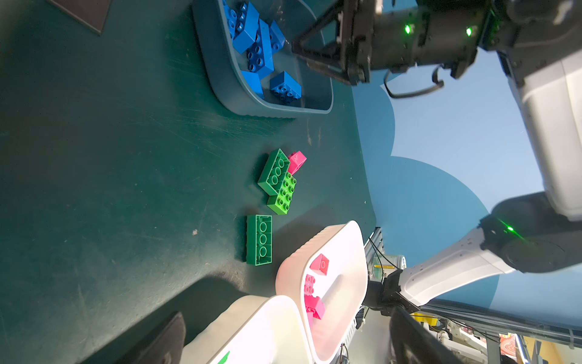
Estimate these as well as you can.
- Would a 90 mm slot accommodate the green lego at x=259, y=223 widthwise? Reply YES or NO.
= YES.
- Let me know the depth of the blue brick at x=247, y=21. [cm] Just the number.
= 26.9
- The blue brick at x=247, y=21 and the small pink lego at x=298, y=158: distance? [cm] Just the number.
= 18.8
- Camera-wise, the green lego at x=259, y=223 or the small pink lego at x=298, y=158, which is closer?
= green lego
